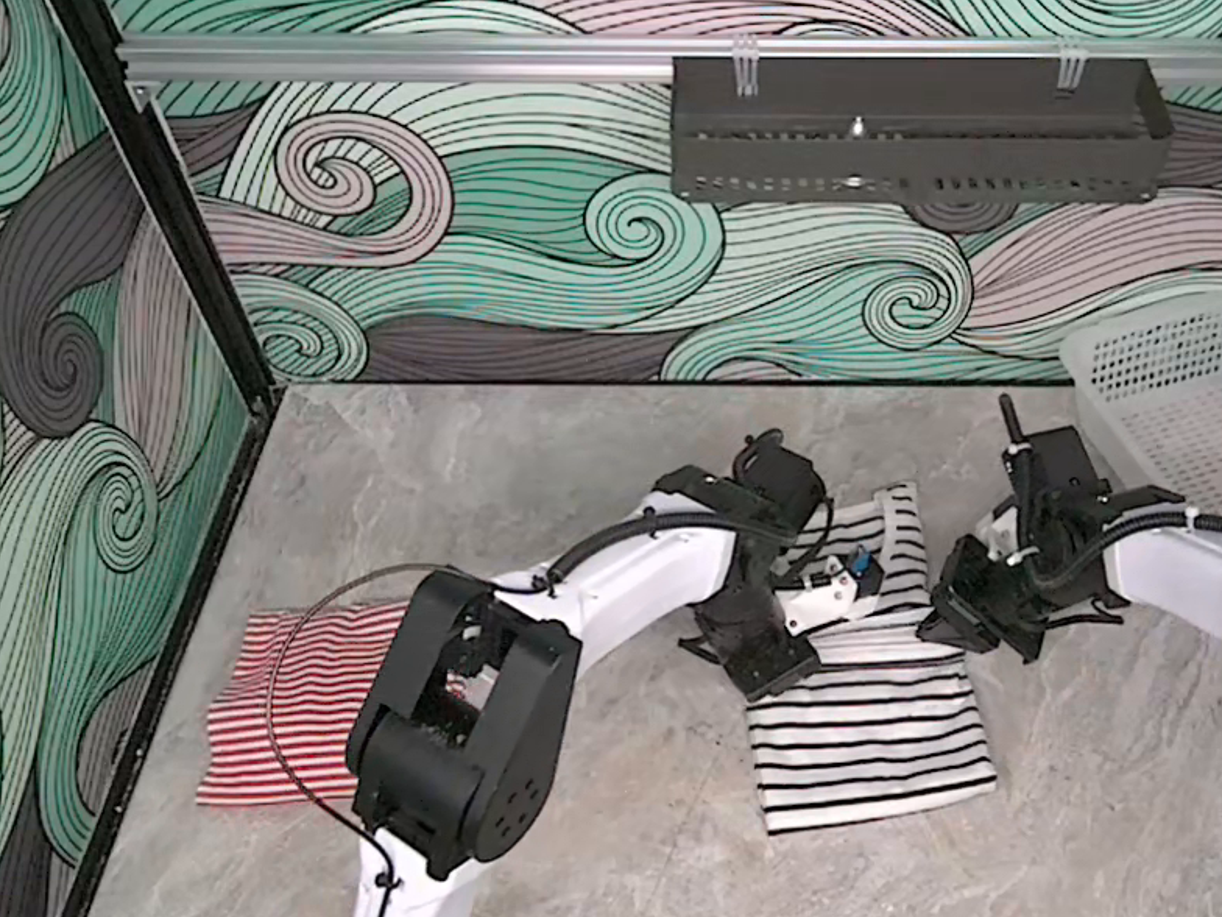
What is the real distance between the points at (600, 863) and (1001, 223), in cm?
71.0
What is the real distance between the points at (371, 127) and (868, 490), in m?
0.58
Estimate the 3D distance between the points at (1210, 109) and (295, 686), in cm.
95.3
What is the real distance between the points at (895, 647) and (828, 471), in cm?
24.3
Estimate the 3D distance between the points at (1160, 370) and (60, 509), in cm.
104.1
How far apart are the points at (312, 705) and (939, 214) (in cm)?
73.2
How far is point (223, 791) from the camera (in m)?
0.93
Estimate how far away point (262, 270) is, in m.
1.16
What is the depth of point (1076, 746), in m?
0.96
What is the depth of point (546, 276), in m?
1.17
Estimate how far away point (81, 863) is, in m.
0.95
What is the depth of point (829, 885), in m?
0.89
